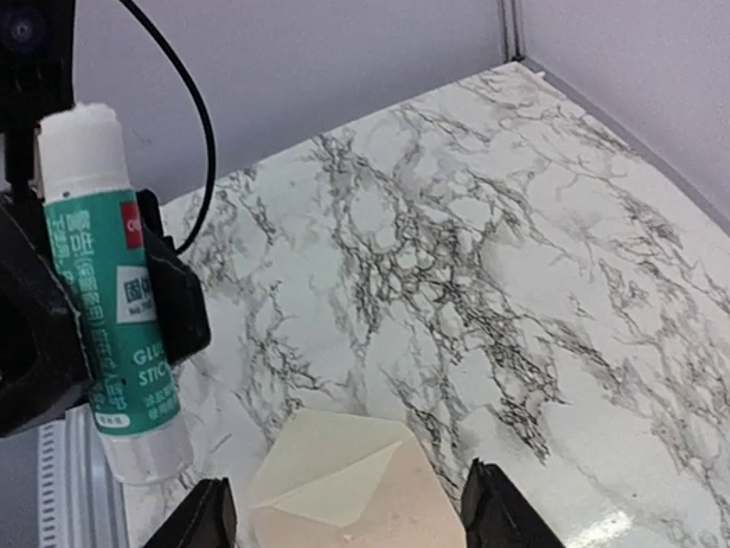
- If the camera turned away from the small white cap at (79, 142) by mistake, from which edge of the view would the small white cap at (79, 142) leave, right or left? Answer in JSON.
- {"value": "left"}
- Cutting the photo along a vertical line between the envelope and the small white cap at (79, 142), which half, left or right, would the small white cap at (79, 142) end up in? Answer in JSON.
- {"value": "left"}
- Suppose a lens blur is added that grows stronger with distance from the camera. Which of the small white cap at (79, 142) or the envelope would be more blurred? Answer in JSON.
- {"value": "the envelope"}
